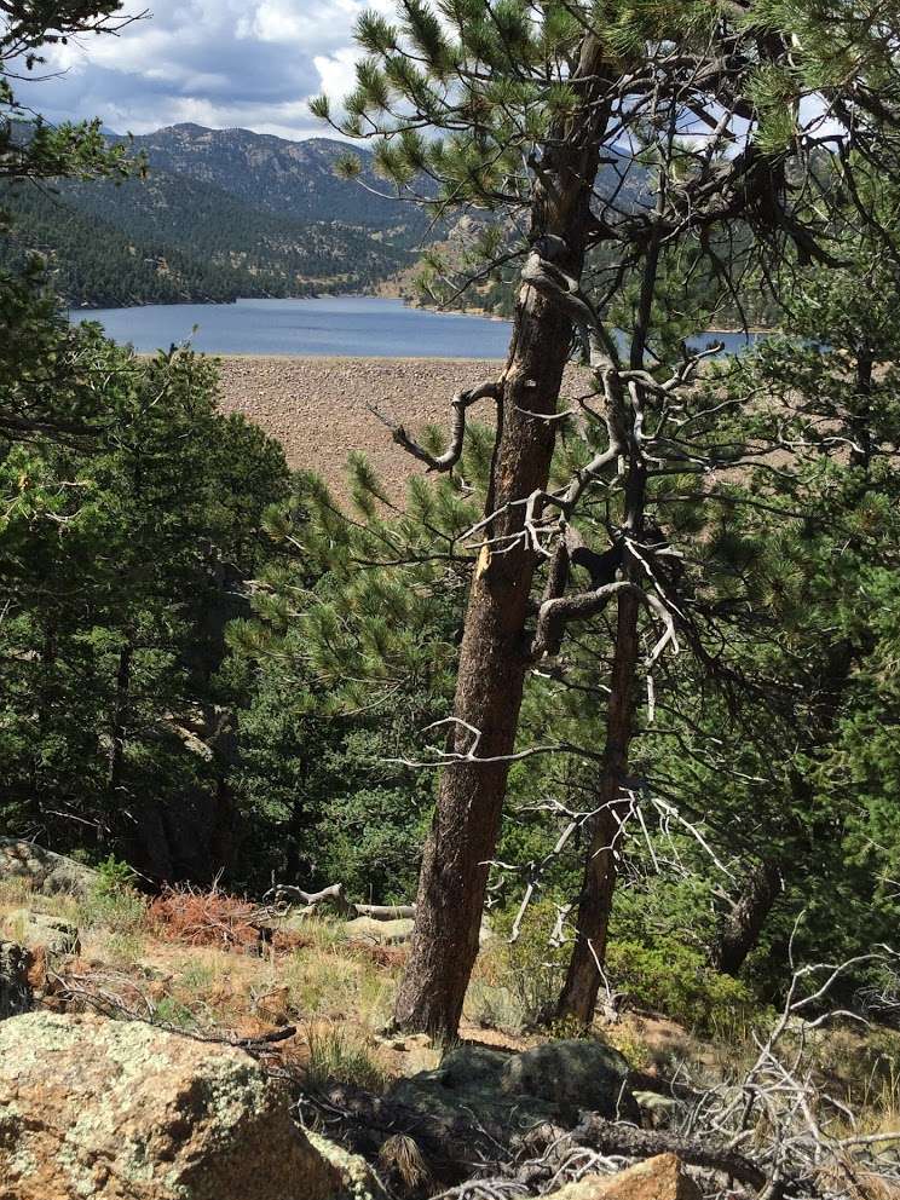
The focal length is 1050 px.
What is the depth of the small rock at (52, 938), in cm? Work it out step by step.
Opposite edges: (25, 929), (81, 943)
Physical size ≈ 33.7 cm
Size in the image = √((81 - 25)² + (943 - 929)²) = 58 px
Depth = focal length × physical size / size in the image = 1050 × 33.7 / 58 = 610.1 cm
